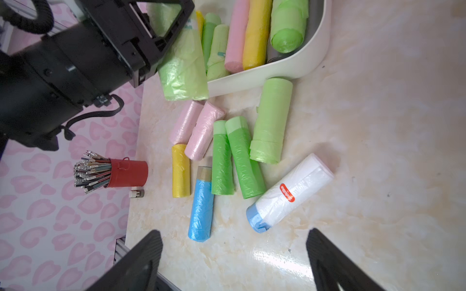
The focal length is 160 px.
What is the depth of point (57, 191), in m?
0.58
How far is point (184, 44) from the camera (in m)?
0.19
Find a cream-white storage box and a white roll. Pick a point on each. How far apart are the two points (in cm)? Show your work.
Cream-white storage box: pixel (315, 57), depth ≈ 24.6 cm
White roll: pixel (289, 191), depth ≈ 24.2 cm
Offset across the image ≈ 19.2 cm
Depth offset = 24.6 - 24.2 = 0.4 cm
Straight-line distance = sqrt(offset across the image^2 + depth offset^2) = sqrt(19.2^2 + 0.4^2) = 19.2 cm
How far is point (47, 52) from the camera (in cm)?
12.4
